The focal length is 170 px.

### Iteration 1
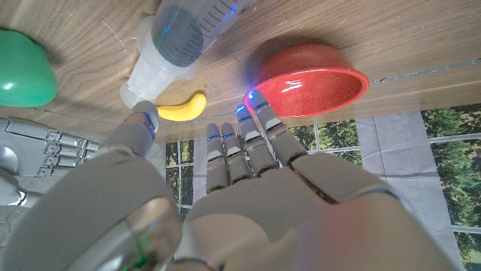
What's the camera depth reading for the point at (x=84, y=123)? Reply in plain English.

The point at (x=84, y=123) lies at roughly 55.3 cm from the camera.


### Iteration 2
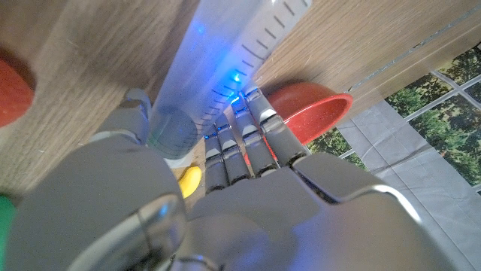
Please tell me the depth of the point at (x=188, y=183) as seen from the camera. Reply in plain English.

The distance between the camera and the point at (x=188, y=183) comes out to 32.9 cm.


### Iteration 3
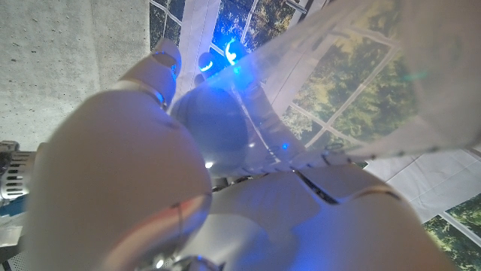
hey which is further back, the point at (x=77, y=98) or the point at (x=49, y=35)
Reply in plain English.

Between the point at (x=77, y=98) and the point at (x=49, y=35), the object deeper in the scene is the point at (x=77, y=98).


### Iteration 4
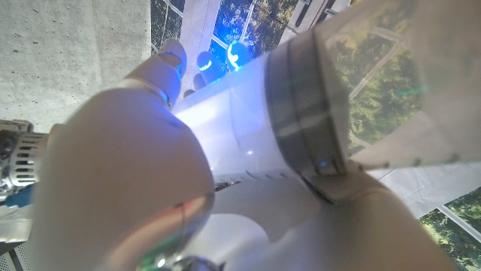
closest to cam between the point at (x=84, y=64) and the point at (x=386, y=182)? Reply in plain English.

Of the point at (x=84, y=64) and the point at (x=386, y=182), the lower depth value goes to the point at (x=386, y=182).

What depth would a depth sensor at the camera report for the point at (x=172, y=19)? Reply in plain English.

From where the picture was taken, the point at (x=172, y=19) is about 64.2 cm away.

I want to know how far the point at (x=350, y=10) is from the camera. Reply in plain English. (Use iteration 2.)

The range from the camera to the point at (x=350, y=10) is 16.2 cm.


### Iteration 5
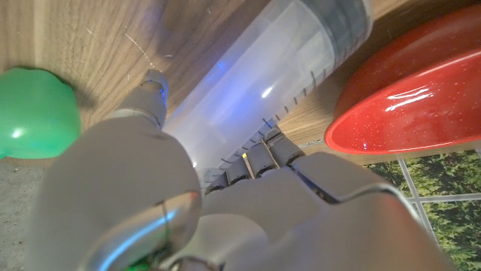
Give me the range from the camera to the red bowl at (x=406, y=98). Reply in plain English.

The distance between the lens and the red bowl at (x=406, y=98) is 17.7 cm.

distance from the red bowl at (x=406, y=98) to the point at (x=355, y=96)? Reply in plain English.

The estimated distance from the point at (x=355, y=96) to the red bowl at (x=406, y=98) is 11.0 cm.

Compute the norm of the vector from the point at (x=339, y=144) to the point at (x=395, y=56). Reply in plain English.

The distance separating the point at (x=339, y=144) and the point at (x=395, y=56) is roughly 9.3 cm.

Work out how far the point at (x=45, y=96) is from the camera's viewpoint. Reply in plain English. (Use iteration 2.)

The point at (x=45, y=96) lies at roughly 11.5 cm from the camera.

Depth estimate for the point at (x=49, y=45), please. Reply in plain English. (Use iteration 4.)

Looking through the camera, the point at (x=49, y=45) is about 58.6 cm away.

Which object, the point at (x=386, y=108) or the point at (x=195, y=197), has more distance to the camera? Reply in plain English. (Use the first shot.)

Between the point at (x=195, y=197) and the point at (x=386, y=108), the one that lies farther from the camera is the point at (x=195, y=197).

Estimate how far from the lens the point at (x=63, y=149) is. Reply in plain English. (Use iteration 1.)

The point at (x=63, y=149) has a depth from the camera of 32.6 cm.

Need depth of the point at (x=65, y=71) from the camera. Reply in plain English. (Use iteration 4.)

The distance from the camera to the point at (x=65, y=71) is 66.1 cm.

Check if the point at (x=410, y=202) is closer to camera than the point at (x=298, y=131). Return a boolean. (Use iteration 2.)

false

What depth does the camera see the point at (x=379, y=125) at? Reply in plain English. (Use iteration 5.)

The point at (x=379, y=125) sits 19.4 cm from the camera.

